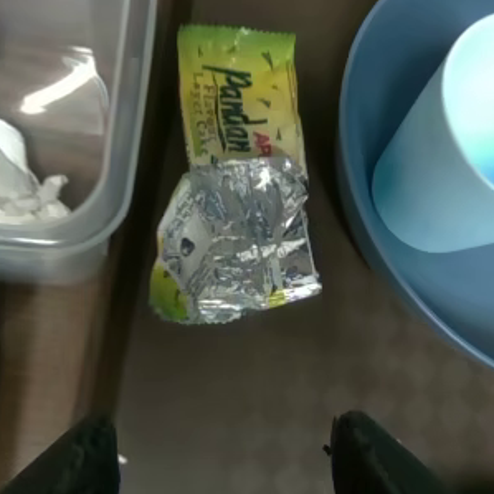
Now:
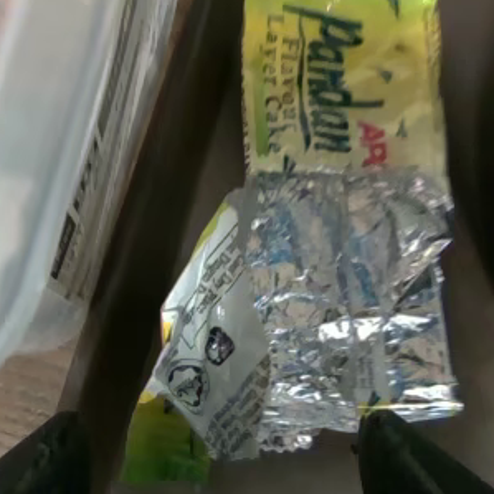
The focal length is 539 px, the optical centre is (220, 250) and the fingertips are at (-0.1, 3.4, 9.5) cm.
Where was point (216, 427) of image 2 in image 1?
[188, 285]
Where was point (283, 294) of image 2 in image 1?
[217, 237]
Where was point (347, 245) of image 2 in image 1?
[253, 205]
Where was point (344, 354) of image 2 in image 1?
[255, 267]
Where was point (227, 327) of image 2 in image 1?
[190, 238]
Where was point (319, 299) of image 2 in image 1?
[239, 239]
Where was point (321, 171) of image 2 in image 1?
[233, 163]
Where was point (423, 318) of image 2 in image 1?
[298, 241]
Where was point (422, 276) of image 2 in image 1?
[296, 219]
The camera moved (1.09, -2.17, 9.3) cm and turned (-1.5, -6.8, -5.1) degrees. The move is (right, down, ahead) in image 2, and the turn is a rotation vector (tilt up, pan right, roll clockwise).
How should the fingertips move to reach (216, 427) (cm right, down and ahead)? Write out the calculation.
Same point in image 1: (188, 285)
Lens distortion: small
Without the rotation = (188, 285) rotated by (1.5, 6.8, 5.1) degrees = (250, 271)
Disparity in y = 271 − 427 = -156 px
Pixels from centre = 271 − 250 = 21 px
Depth = (focal length × move down − pixels from centre × move ahead) ÷ disparity = (539 × (-2.17) − 21 × 9.3) ÷ (-156) = (-1169.63 − 195.3) ÷ (-156) = -1364.93 ÷ (-156) = 8.7 cm
Right of the camera = (x − centre x) × depth ÷ focal length = (216 − 220) × 8.7 ÷ 539 = -0.1 cm
Down from the camera = (y − centre y) × depth ÷ focal length = (427 − 250) × 8.7 ÷ 539 = 2.9 cm
Offset = (right, down, depth) − fingertips = (-0.1, 2.9, 8.7) − (-0.1, 3.4, 9.5) = (0.0, -0.5, -0.8) cm
Between the fingers? yes
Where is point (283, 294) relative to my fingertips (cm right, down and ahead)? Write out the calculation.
Same point in image 1: (217, 237)
Lens distortion: small
Without the rotation = (217, 237) rotated by (1.5, 6.8, 5.1) degrees = (283, 225)
Disparity in y = 225 − 294 = -69 px
Pixels from centre = 225 − 250 = -25 px
Depth = (focal length × move down − pixels from centre × move ahead) ÷ disparity = (539 × (-2.17) − (-25) × 9.3) ÷ (-69) = (-1169.63 − (-232.5)) ÷ (-69) = -937.13 ÷ (-69) = 13.6 cm
Right of the camera = (x − centre x) × depth ÷ focal length = (283 − 220) × 13.6 ÷ 539 = 1.6 cm
Down from the camera = (y − centre y) × depth ÷ focal length = (294 − 250) × 13.6 ÷ 539 = 1.1 cm
Offset = (right, down, depth) − fingertips = (1.6, 1.1, 13.6) − (-0.1, 3.4, 9.5) = (1.7, -2.3, 4.1) cm
Between the fingers? no
